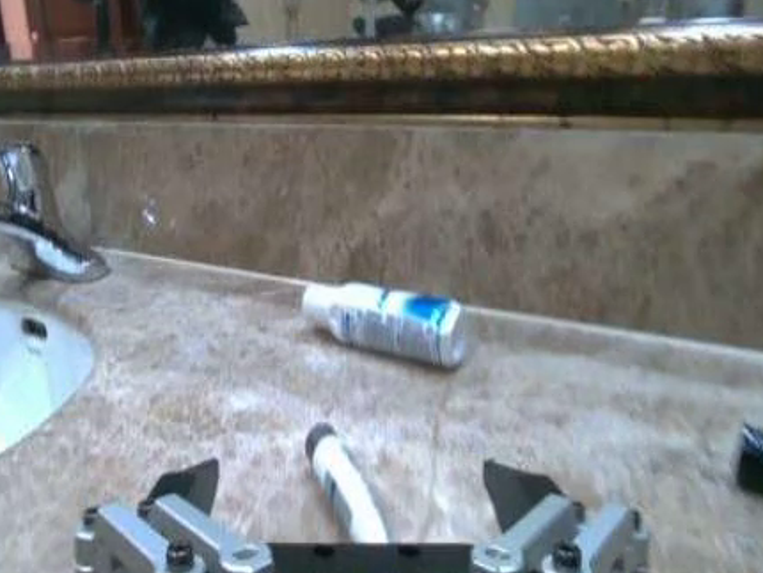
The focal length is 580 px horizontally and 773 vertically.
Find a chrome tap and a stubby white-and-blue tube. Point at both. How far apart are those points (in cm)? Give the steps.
Chrome tap: pixel (11, 206), depth ≈ 63.5 cm
Stubby white-and-blue tube: pixel (387, 323), depth ≈ 45.2 cm
Offset across the image ≈ 40.6 cm
Depth offset = 63.5 - 45.2 = 18.3 cm
Straight-line distance = √(offset across the image² + depth offset²) = √(40.6² + 18.3²) = 44.5 cm
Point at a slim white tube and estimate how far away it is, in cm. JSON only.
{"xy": [345, 485], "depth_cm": 30.9}
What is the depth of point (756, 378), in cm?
40.3
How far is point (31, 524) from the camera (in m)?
0.334
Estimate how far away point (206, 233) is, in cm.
65.4
